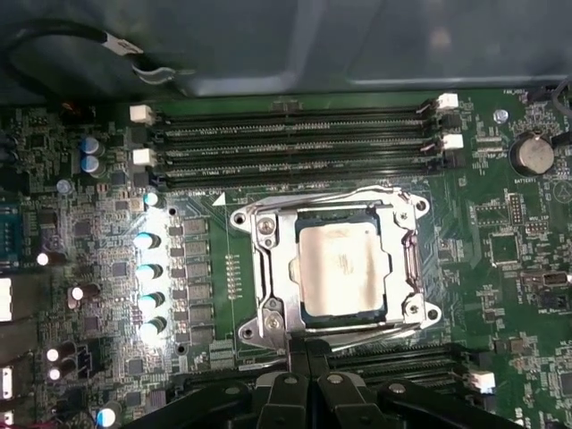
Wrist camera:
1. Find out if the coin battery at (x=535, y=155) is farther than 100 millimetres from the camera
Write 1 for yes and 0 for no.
1
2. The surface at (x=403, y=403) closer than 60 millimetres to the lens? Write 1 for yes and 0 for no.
0
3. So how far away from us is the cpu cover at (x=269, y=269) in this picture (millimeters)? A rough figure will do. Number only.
171
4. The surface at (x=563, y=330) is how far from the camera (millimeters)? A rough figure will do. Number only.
188
